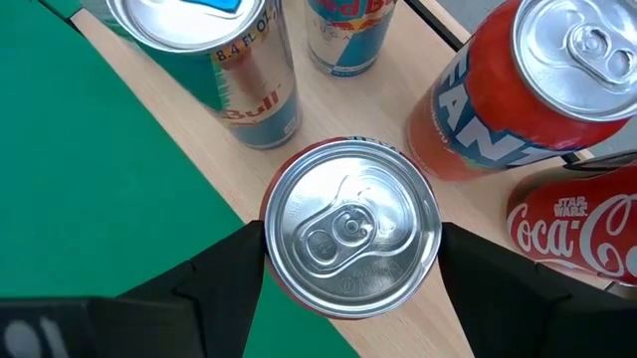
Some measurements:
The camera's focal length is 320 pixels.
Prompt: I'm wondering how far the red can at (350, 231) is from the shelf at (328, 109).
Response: 0.150 metres

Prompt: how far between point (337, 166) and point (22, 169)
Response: 0.303 metres

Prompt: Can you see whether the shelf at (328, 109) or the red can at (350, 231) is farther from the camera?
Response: the shelf

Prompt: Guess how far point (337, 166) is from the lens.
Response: 0.097 metres

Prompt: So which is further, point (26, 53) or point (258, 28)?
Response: point (26, 53)

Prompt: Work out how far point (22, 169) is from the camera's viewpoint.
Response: 0.265 metres

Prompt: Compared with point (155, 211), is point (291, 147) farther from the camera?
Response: no

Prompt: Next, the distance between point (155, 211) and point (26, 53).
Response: 0.181 metres

